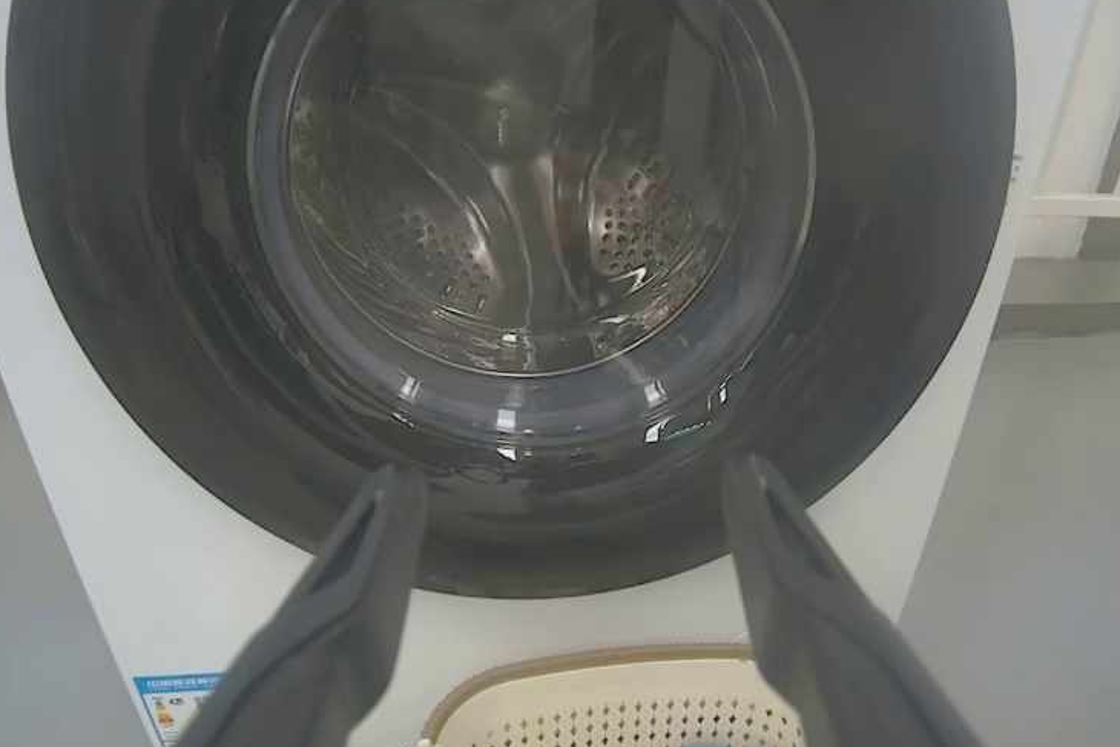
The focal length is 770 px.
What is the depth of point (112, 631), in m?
0.48
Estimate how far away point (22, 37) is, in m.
0.30
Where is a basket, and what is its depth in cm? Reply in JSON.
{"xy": [596, 730], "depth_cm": 54.4}
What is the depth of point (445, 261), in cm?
44.1
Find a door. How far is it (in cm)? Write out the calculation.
Pixel: (121, 194)
Edge pixels: (22, 204), (1001, 204)
Size in the image = 1001 - 22 = 979 px
True size: about 45.5 cm
Depth = focal length * true size / size in the image = 770 * 45.5 / 979 = 35.8 cm
